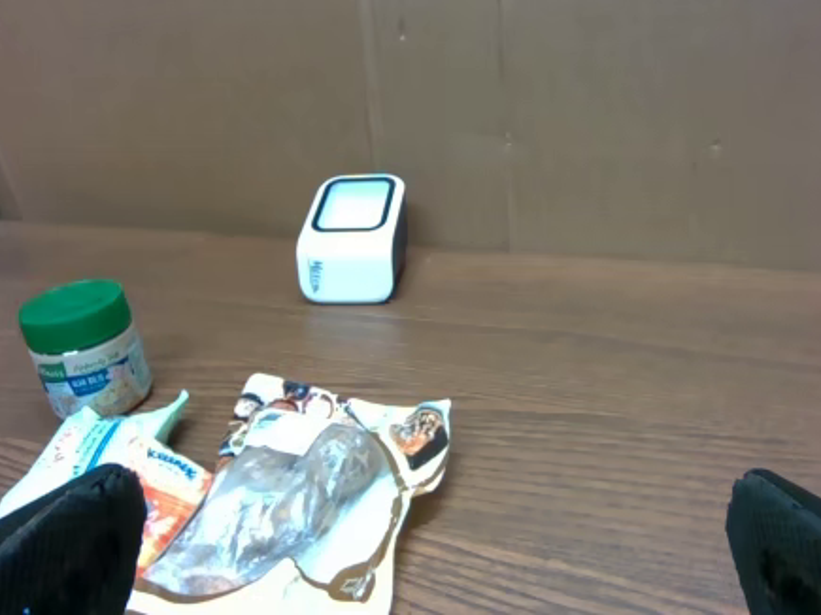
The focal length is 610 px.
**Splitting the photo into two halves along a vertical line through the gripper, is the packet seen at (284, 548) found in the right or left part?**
left

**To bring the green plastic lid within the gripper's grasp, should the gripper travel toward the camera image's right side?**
no

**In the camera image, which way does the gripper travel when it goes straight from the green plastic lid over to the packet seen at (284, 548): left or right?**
right

